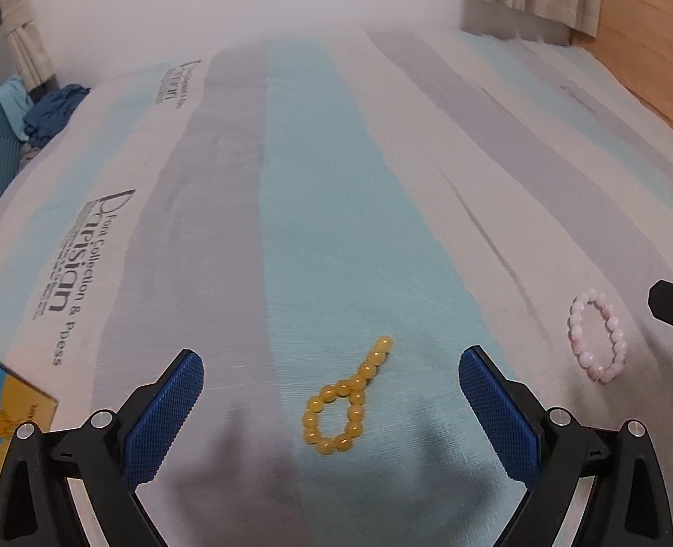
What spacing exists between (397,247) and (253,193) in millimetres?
166

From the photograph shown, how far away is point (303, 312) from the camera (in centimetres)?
22.4

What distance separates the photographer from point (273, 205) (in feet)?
1.012

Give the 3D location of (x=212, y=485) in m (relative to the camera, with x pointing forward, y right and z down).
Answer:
(0.144, -0.071, 0.122)

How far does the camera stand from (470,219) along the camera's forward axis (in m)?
0.282

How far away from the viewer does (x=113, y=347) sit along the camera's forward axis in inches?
8.00

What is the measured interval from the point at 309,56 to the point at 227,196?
0.557 metres

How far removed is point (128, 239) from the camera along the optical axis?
0.290 metres

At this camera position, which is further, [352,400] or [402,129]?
[402,129]

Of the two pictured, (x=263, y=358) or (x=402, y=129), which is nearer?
(x=263, y=358)

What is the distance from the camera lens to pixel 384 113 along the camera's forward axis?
17.61 inches

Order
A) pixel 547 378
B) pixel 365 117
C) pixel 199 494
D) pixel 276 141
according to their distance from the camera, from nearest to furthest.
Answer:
pixel 199 494
pixel 547 378
pixel 276 141
pixel 365 117

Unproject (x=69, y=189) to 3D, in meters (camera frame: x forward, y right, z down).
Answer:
(0.388, -0.455, -0.141)

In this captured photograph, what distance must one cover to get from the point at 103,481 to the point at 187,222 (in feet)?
0.969

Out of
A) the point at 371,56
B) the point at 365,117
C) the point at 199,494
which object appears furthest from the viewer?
the point at 371,56

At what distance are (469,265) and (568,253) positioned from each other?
0.114 meters

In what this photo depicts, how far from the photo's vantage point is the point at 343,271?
0.247 m

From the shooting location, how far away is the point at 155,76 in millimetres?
658

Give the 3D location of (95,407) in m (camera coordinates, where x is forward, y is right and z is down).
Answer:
(0.168, -0.174, 0.099)

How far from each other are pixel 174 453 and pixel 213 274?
0.482 ft

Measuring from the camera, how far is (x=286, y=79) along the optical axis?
576 millimetres

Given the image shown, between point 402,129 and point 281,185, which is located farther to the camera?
point 402,129

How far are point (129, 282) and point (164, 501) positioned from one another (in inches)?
7.60
